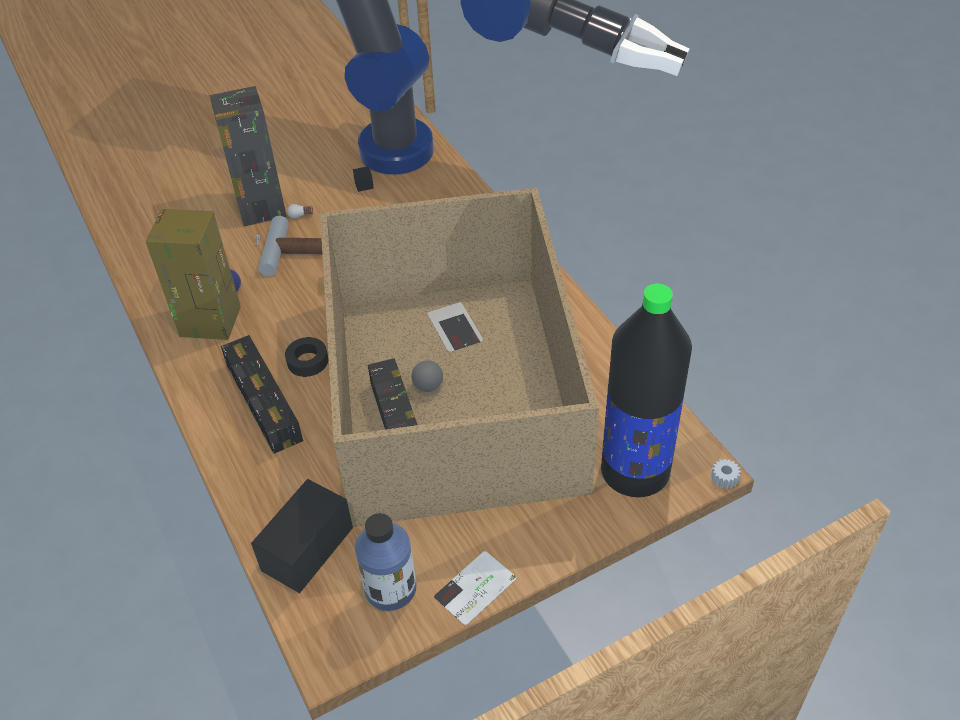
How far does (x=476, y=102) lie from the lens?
304.4cm

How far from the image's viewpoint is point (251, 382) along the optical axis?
1400 millimetres

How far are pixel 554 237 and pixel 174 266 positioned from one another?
1378 mm

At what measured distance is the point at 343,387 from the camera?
1314 millimetres

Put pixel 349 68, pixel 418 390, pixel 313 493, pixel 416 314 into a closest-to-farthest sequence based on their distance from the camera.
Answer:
pixel 313 493 → pixel 418 390 → pixel 416 314 → pixel 349 68

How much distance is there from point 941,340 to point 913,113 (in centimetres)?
88.3

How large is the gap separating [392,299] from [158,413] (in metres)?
0.96

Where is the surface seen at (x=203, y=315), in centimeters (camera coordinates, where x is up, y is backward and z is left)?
(6.3, -147.7, 38.9)

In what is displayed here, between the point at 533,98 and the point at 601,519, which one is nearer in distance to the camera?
the point at 601,519

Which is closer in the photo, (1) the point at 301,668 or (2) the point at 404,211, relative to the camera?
(1) the point at 301,668

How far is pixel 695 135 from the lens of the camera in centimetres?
290.3

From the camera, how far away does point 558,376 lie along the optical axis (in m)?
1.41

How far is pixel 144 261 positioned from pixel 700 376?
1232 mm

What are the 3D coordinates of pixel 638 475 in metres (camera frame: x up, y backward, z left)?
(-0.140, -1.272, -0.192)

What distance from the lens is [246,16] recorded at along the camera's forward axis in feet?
6.94

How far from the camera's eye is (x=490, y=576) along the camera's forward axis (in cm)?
123.7

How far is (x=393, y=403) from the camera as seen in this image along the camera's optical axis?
136.1 centimetres
